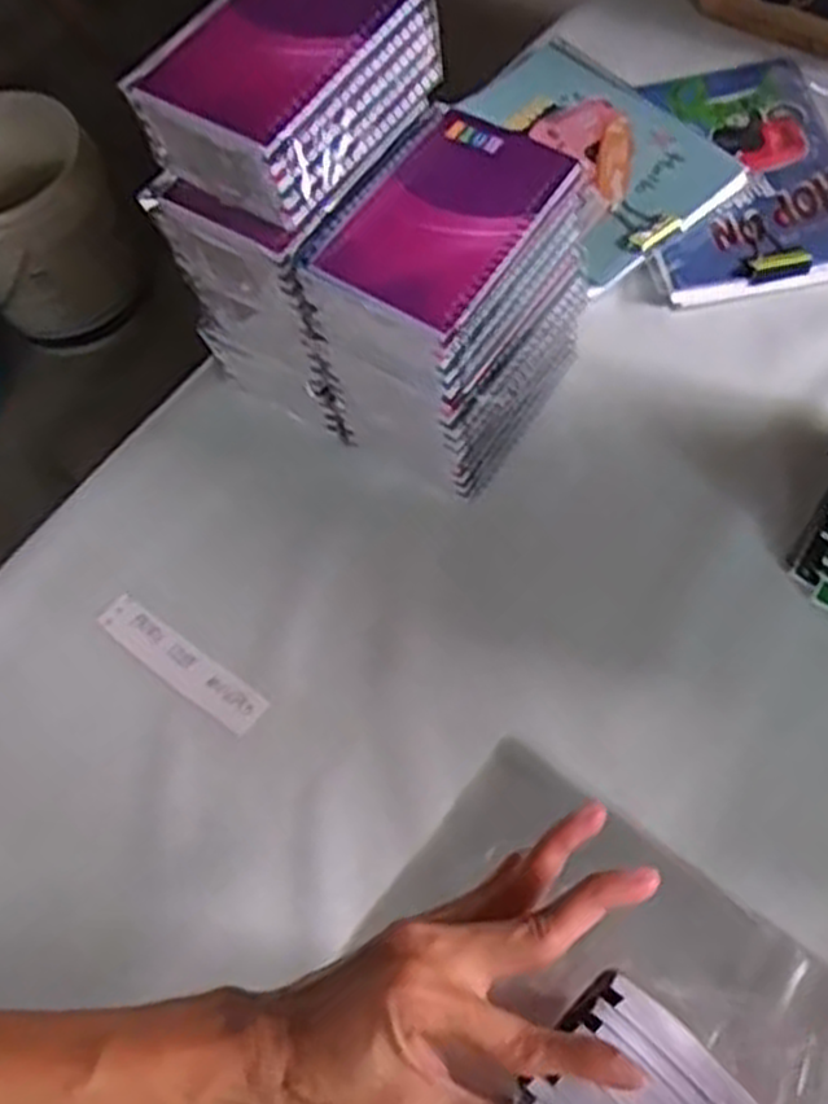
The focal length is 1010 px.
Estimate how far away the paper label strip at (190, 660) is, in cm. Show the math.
Edges: (106, 609), (256, 722)
Real span ≈ 10.9 cm
Apparent span = √((256 - 106)² + (722 - 609)²) = 188 px
Depth = focal length · real span / apparent span = 1010 · 10.9 / 188 = 58.6 cm
